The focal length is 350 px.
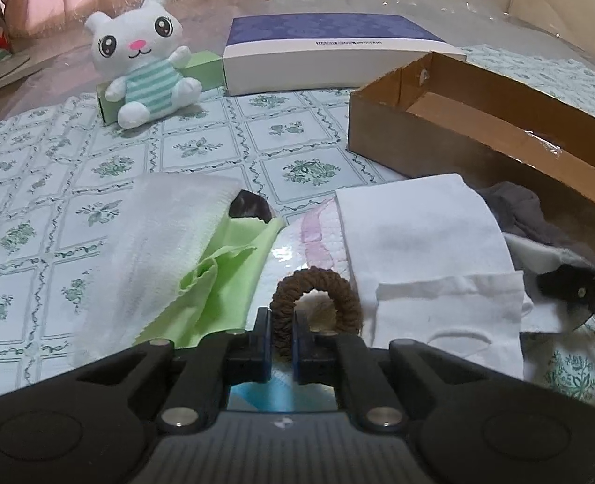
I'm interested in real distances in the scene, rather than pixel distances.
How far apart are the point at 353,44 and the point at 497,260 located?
15.43 inches

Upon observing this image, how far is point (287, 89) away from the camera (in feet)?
1.475

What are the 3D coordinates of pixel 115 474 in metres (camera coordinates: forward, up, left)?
(0.041, -0.038, 0.029)

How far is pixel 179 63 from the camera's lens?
389 mm

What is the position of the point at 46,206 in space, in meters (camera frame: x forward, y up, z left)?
(0.289, 0.034, 0.256)

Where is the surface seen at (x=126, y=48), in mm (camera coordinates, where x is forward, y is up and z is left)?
(337, 232, 204)

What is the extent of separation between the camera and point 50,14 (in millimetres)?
1246

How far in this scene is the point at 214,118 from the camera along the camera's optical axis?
40.3 centimetres

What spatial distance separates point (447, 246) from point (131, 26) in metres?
0.415

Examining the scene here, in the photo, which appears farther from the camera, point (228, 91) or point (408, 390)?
point (228, 91)

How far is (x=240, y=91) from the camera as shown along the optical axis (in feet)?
1.452

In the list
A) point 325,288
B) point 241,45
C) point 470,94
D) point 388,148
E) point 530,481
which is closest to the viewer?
point 530,481

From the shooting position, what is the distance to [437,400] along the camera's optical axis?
0.063 meters

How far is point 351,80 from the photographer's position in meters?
0.447

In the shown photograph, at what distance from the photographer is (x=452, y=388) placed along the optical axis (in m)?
0.067

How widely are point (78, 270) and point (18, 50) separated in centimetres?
204.9

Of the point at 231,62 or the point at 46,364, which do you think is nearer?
the point at 46,364

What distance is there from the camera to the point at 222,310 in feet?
0.568

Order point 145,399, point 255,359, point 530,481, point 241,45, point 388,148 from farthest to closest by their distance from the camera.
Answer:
1. point 241,45
2. point 388,148
3. point 255,359
4. point 145,399
5. point 530,481

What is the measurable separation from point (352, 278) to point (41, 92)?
2.483 ft

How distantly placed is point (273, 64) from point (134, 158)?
0.726 ft

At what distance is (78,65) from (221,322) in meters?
0.846

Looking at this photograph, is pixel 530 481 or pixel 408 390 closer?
pixel 530 481
